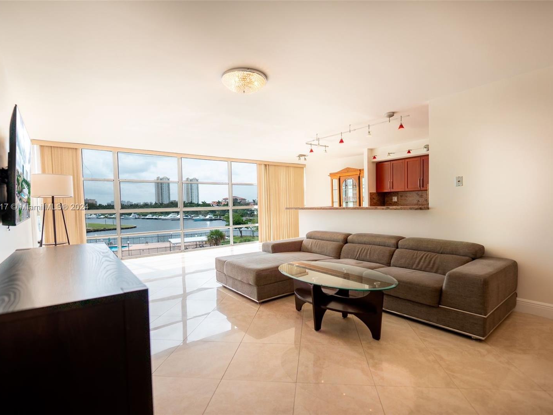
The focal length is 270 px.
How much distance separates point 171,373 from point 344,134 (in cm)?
467

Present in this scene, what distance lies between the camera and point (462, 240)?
3.22 meters

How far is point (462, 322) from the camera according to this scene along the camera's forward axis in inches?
90.5

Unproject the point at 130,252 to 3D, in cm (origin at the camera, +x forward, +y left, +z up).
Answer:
(613, 336, -103)

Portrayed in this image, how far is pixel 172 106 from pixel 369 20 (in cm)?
254

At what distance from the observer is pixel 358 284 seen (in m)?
2.37

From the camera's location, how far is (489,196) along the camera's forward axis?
119 inches

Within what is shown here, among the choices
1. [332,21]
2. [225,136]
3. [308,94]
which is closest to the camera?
[332,21]

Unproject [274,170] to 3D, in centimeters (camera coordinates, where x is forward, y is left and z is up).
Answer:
(835, 6, 117)

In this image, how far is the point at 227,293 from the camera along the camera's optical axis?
11.8 feet

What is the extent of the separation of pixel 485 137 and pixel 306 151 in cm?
412

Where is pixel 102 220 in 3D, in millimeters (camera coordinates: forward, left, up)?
(5778, 3782, -275)

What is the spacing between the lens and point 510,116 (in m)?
2.89

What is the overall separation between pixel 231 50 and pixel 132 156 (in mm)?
4846

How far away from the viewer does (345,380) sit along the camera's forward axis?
70.3 inches

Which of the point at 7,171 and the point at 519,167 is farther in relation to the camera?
the point at 519,167

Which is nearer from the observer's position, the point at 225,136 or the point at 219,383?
the point at 219,383

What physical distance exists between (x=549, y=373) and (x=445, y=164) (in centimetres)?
229

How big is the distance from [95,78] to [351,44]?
2458 mm

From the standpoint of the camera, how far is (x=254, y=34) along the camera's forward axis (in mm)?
2048

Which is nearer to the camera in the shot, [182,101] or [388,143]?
[182,101]

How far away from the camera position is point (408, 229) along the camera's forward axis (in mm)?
3736

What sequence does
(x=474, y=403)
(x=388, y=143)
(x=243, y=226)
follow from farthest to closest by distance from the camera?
(x=243, y=226)
(x=388, y=143)
(x=474, y=403)
